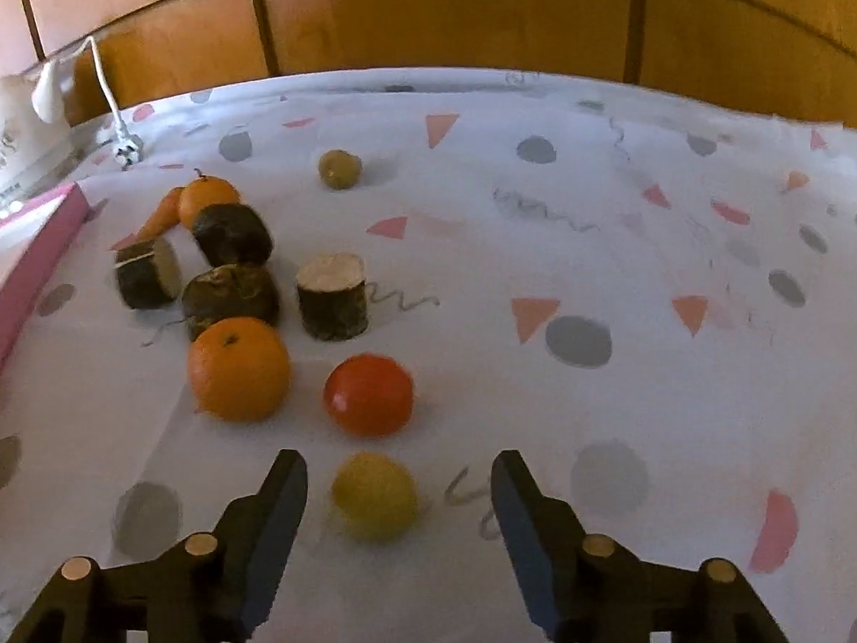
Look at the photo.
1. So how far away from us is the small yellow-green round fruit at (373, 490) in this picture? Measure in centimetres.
12.2
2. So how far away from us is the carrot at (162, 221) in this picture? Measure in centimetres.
26.0
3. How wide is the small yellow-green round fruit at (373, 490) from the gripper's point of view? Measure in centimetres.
2.4
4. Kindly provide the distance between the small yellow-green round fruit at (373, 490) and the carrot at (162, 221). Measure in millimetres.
239
